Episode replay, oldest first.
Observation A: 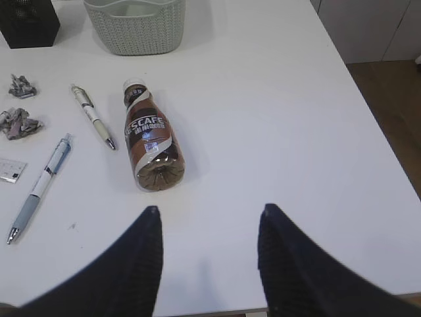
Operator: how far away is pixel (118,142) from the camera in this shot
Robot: ~426 millimeters.
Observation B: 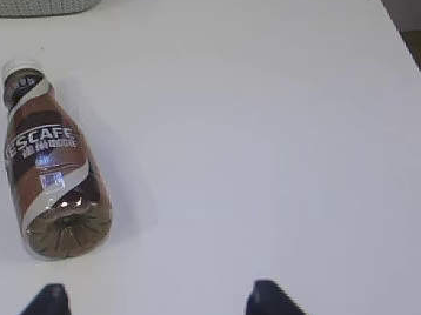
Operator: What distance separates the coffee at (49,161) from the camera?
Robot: ~350 millimeters.
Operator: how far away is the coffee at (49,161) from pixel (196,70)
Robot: ~187 millimeters.
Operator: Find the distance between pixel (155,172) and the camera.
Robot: ~423 millimeters.
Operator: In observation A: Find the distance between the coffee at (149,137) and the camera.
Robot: ~357 millimeters.
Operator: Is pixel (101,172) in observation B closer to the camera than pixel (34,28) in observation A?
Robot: Yes.
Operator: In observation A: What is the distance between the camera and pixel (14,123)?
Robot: ~422 millimeters.
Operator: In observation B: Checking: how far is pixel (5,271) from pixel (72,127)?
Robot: ~104 millimeters.
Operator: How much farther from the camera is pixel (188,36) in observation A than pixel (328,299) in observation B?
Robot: 209 millimeters.
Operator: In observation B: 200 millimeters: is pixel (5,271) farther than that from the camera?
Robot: Yes.
